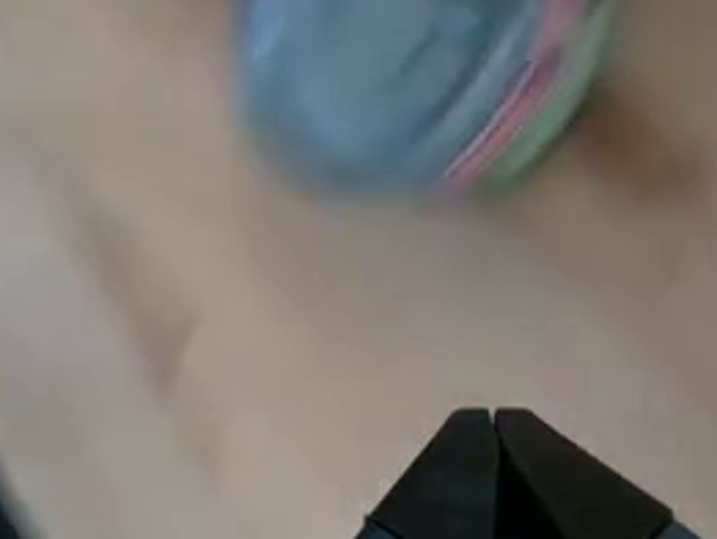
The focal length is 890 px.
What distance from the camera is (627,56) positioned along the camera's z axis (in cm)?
18.4

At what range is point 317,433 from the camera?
0.245m

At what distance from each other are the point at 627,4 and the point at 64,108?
0.220 m

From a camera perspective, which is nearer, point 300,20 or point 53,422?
point 300,20

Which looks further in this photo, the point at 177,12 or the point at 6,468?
the point at 6,468

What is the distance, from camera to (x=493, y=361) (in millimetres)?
207

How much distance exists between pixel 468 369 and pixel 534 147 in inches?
2.16

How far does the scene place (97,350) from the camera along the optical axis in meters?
0.318

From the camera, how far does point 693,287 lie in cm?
17.5

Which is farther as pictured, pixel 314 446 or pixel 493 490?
pixel 314 446

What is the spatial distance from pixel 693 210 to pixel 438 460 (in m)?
0.110

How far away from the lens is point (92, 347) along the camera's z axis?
32.1 cm

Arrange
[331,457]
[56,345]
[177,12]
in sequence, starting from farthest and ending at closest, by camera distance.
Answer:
[56,345] > [177,12] > [331,457]

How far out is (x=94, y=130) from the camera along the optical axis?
1.045 feet

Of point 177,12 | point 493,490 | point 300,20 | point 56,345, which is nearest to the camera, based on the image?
point 493,490

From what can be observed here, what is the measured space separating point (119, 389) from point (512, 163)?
173mm

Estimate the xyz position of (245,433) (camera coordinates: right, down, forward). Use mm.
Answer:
(-33, 49, 266)

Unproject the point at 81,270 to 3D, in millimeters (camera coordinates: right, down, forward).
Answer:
(-98, 1, 325)

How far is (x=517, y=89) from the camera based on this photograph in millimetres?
173

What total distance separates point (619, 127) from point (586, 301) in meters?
0.037

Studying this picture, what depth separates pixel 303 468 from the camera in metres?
0.250

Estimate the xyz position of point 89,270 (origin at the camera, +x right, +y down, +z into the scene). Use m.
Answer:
(-0.094, 0.001, 0.321)
